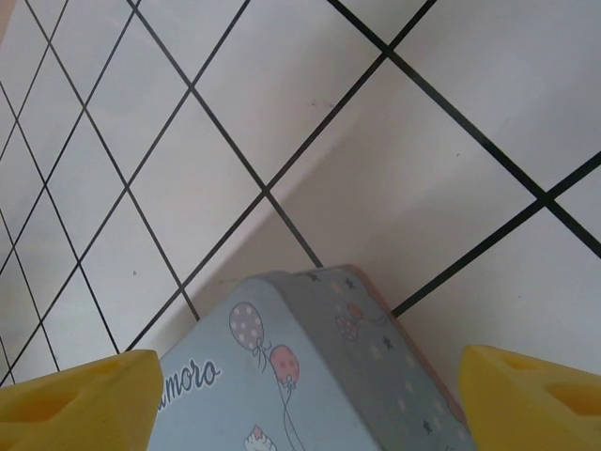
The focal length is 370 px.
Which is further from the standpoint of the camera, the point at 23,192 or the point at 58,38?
the point at 23,192

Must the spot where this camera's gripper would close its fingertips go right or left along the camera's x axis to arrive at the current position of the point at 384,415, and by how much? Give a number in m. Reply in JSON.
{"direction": "right", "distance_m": 0.025}

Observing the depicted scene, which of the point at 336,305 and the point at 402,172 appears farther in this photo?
the point at 402,172

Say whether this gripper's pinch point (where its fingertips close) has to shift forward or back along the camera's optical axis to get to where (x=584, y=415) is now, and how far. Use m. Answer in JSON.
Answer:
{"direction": "back", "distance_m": 0.033}

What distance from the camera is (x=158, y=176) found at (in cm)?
27.7

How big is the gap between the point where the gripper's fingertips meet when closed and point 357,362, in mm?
42

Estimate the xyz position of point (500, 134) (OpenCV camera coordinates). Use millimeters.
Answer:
(85, -40, 156)

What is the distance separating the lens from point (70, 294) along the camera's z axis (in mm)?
347

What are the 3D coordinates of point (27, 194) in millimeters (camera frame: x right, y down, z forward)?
(-293, -38, 395)

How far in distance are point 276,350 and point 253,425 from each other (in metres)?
0.030

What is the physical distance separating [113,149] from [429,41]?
25.7cm

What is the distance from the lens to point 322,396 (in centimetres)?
11.5

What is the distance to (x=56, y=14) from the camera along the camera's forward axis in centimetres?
35.7

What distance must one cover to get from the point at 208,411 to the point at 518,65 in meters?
0.187

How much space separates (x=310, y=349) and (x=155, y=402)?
1.88 inches

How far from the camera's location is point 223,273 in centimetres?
24.2

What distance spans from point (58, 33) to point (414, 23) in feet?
1.159

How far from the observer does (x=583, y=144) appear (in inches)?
5.56

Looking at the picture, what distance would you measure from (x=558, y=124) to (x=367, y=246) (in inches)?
3.74

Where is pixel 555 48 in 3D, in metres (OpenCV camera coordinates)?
(0.101, -0.072, 0.146)

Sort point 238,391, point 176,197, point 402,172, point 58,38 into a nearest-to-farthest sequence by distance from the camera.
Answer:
point 238,391, point 402,172, point 176,197, point 58,38

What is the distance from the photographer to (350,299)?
0.162 meters

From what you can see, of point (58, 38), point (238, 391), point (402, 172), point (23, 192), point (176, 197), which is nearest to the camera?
point (238, 391)

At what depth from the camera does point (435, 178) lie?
6.73 inches

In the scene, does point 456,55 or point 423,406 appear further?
point 456,55

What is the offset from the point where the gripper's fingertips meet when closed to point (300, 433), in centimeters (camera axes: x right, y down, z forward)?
(-0.2, 3.2, 2.6)

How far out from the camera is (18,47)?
0.403 metres
